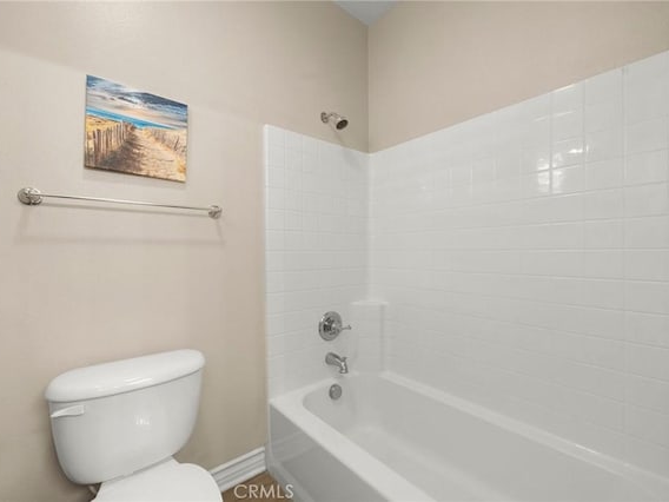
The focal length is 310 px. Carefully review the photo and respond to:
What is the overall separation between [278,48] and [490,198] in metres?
1.32

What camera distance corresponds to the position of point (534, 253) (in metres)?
1.27

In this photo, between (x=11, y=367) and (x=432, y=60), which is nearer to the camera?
(x=11, y=367)

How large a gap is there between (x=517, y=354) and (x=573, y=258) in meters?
0.46

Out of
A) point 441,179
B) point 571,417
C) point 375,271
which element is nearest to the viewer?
point 571,417

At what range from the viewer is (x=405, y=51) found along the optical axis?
5.95 feet

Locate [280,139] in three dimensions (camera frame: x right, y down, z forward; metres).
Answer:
(-0.27, -0.57, 1.62)

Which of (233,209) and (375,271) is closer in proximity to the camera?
(233,209)

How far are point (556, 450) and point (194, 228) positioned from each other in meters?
1.69

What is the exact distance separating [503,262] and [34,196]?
176 centimetres

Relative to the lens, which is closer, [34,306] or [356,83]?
[34,306]

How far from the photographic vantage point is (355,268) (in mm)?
1934

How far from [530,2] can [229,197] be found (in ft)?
5.05

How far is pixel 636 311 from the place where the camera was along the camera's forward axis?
104 centimetres

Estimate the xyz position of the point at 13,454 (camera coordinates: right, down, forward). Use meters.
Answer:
(-1.03, 0.65, 1.03)

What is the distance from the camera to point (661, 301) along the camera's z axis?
3.25ft

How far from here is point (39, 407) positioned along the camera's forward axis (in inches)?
41.9

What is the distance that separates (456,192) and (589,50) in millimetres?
693

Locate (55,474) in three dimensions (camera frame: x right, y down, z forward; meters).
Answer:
(-0.95, 0.77, 1.09)

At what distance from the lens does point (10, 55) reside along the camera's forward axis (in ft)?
3.34

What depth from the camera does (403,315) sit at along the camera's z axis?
1809mm

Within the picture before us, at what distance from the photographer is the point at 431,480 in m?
1.45

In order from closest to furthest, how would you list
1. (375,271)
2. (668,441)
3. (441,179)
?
(668,441) → (441,179) → (375,271)
